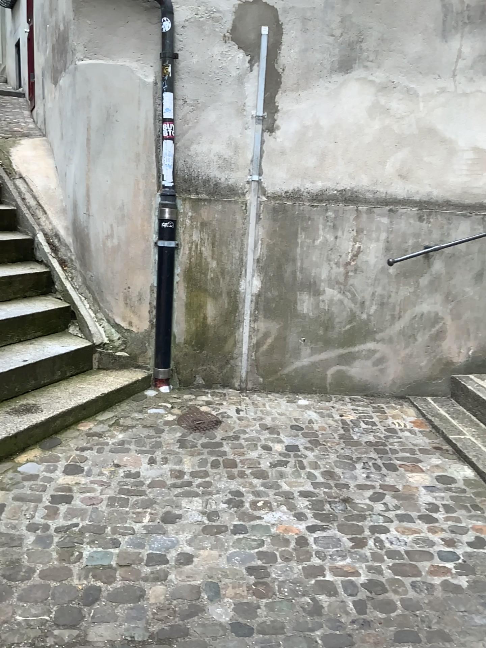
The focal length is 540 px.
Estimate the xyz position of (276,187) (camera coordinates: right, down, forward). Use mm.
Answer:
(220, -843, 3518)

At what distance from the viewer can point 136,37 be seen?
3330 millimetres

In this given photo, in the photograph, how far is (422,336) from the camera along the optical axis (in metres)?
3.70

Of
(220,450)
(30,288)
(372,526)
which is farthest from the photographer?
(30,288)

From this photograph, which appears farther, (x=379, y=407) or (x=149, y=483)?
(x=379, y=407)

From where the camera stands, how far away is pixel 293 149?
3500mm

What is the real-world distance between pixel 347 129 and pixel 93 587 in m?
2.95

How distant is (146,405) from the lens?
3.31m

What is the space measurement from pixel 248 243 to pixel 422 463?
1.70m

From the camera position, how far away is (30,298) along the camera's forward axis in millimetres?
3674

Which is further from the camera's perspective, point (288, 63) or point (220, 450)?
point (288, 63)

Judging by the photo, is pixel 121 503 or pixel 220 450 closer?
pixel 121 503

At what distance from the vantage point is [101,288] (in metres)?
3.69

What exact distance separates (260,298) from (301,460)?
1170mm

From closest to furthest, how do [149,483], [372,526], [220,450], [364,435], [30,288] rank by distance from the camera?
[372,526], [149,483], [220,450], [364,435], [30,288]

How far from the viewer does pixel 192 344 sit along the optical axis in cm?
362

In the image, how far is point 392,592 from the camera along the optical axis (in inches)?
79.7

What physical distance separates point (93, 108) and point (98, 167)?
0.36m

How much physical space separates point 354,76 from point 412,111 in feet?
1.46

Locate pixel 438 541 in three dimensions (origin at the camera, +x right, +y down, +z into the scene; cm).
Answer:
(84, 96, 231)

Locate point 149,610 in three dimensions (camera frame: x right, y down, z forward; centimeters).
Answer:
(-32, 102, 189)

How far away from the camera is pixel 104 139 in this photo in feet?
11.4

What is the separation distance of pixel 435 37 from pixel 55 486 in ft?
11.3
